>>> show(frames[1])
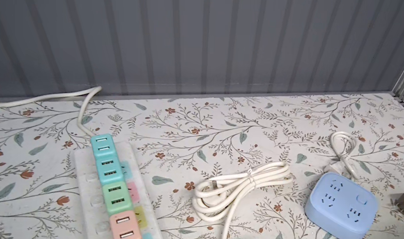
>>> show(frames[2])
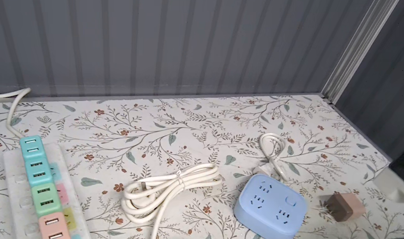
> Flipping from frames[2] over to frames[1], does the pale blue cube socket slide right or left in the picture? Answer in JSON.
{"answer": "right"}
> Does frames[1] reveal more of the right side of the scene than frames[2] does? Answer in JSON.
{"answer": "no"}
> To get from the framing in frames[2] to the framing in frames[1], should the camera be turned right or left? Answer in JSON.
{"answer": "left"}
